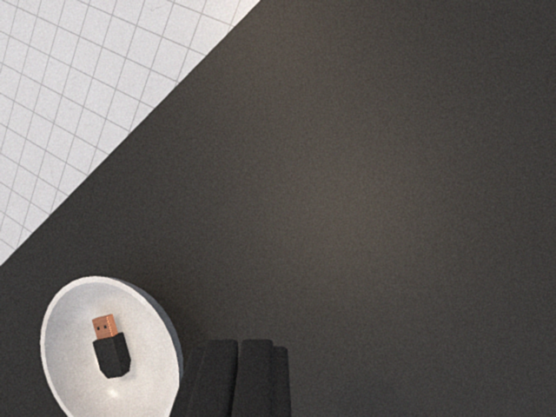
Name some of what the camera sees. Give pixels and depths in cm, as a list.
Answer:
- bowl (79, 359): 21.5 cm
- plug (110, 347): 20.2 cm

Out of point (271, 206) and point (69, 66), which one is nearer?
point (271, 206)

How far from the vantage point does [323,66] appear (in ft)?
0.546

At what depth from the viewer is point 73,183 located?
0.724ft

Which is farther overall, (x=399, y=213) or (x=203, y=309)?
(x=203, y=309)

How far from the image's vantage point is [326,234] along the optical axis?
0.565ft

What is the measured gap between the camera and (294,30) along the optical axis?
170 mm

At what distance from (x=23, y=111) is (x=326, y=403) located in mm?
250

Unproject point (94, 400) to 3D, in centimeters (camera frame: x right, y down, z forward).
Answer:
(-10.7, 11.1, 20.9)

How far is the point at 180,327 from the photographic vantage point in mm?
203

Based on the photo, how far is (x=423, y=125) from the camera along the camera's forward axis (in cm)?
15.5

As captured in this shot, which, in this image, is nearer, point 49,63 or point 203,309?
point 203,309

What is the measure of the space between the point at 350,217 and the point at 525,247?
0.071m

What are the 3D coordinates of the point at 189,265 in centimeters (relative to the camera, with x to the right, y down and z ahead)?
(-4.9, 3.1, 19.8)

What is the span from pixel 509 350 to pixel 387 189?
8.4 cm

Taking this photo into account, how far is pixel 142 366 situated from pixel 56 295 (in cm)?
6.2

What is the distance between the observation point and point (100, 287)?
20.1 centimetres

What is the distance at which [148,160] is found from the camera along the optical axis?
7.92 inches
